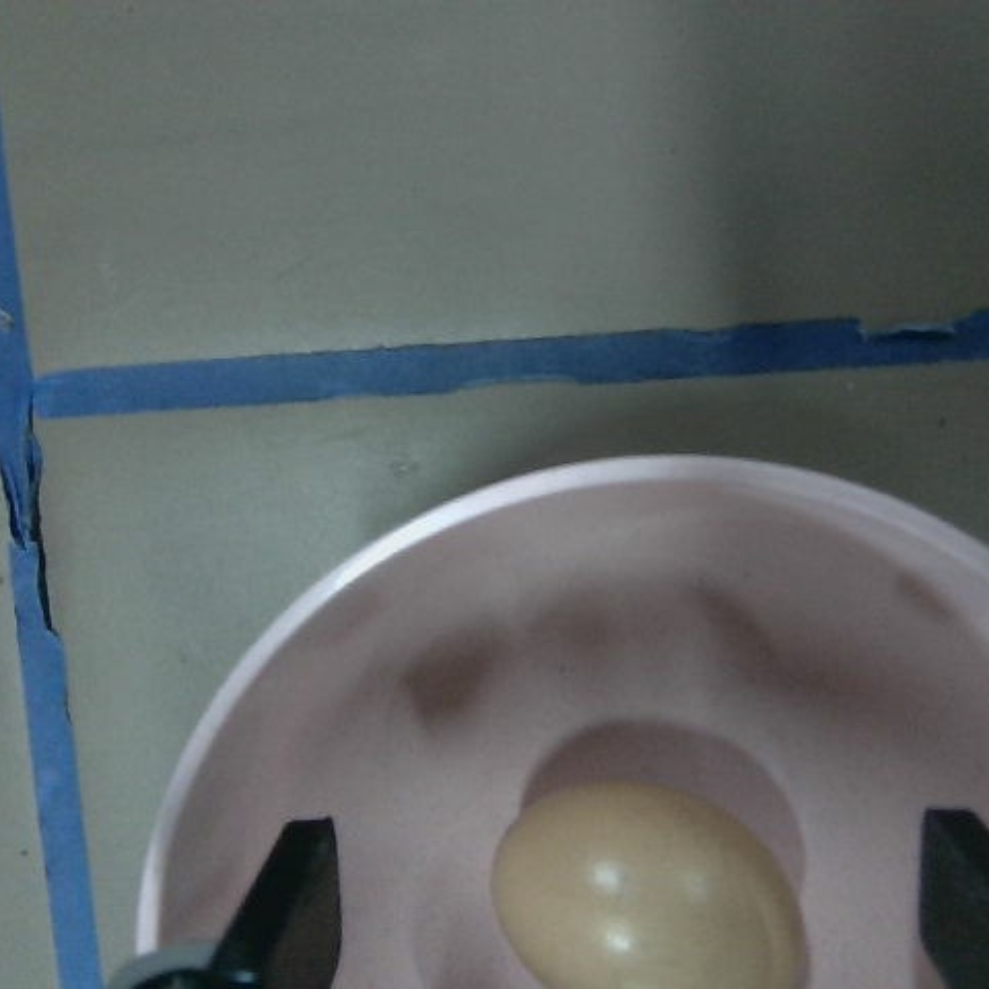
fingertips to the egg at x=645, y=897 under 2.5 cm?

yes

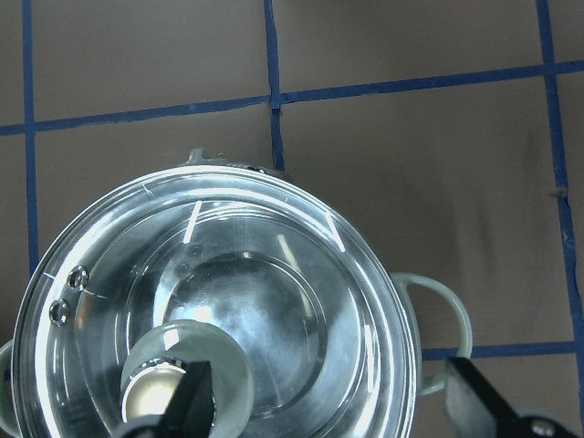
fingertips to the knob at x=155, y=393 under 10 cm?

yes

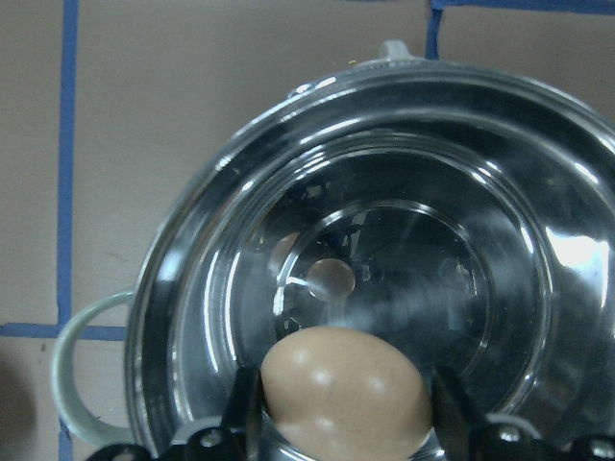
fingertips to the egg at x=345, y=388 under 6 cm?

yes

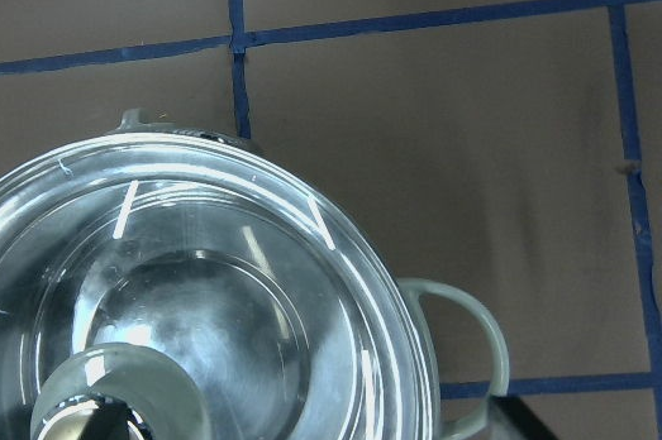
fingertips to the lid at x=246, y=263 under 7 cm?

no

